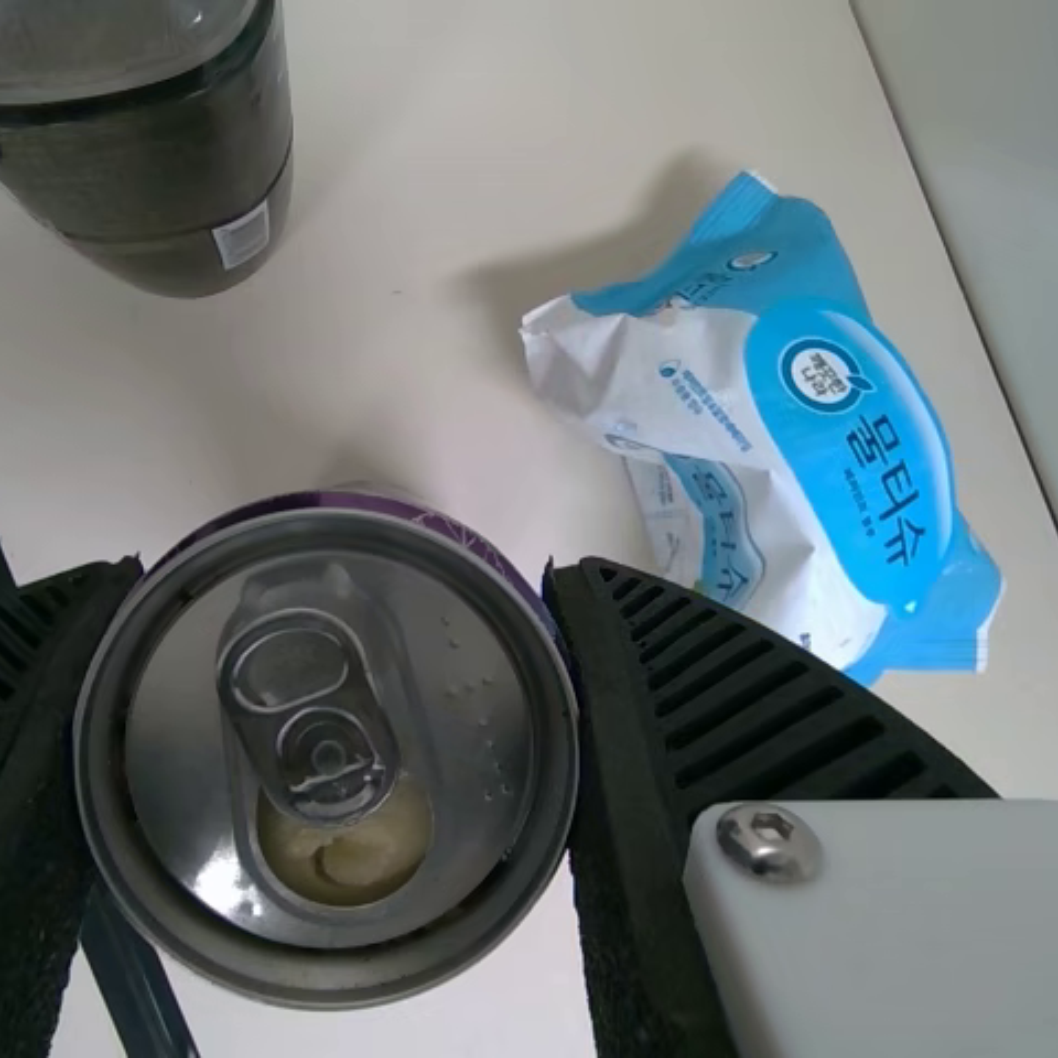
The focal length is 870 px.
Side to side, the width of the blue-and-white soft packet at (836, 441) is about eighty-two millimetres.
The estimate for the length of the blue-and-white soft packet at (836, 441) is one hundred thirty-six millimetres.
